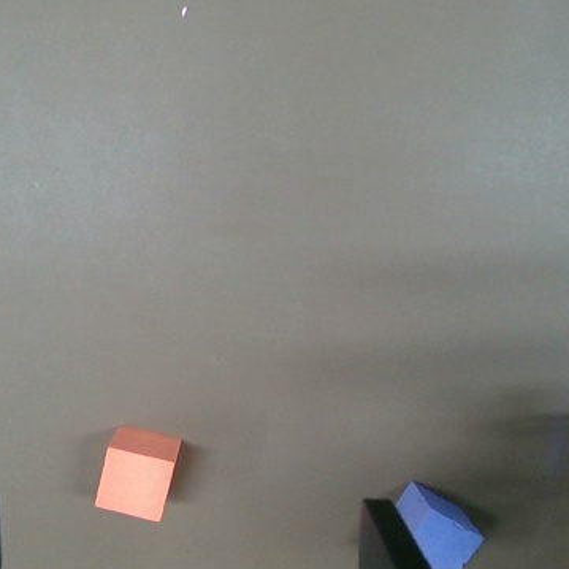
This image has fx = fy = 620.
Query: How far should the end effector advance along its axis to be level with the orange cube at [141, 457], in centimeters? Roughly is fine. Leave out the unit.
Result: 38
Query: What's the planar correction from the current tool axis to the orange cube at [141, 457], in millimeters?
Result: 60 left; 114 down
